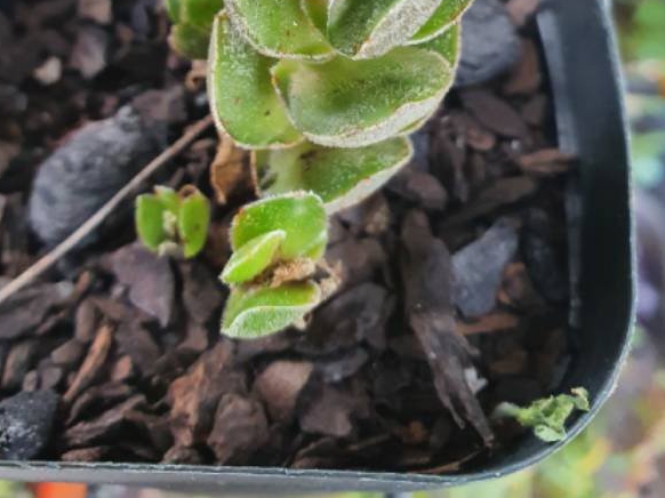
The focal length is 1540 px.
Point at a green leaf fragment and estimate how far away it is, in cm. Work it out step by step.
Location: (361, 95)
Endpoints: (286, 104), (450, 83)
Apparent size = √((450 − 286)² + (104 − 83)²) = 165 px
Real size ≈ 1.6 cm
Distance from the camera = focal length × real size / apparent size = 1540 × 1.6 / 165 = 14.9 cm
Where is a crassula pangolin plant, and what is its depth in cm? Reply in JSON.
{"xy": [330, 33], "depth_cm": 14.4}
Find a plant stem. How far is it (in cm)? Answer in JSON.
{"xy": [80, 231], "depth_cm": 17.5}
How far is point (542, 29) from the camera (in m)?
0.188
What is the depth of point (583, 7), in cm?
17.9
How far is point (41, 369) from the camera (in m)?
0.169
